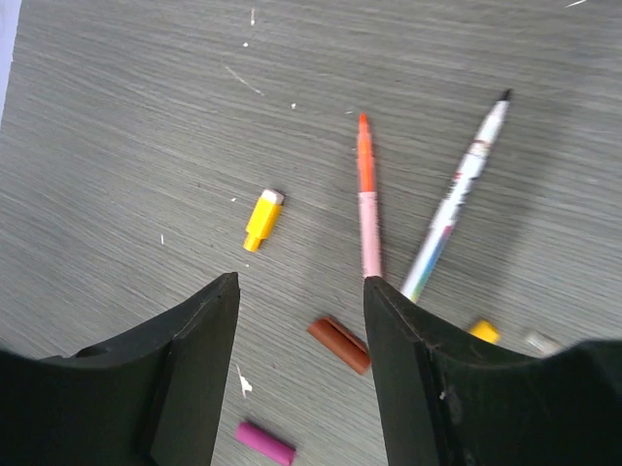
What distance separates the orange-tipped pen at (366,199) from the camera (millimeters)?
214
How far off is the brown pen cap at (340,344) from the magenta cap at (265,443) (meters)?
0.090
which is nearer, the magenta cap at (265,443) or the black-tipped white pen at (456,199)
black-tipped white pen
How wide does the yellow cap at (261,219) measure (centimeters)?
1.6
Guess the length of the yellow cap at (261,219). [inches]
1.7
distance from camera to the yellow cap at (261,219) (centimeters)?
23.8
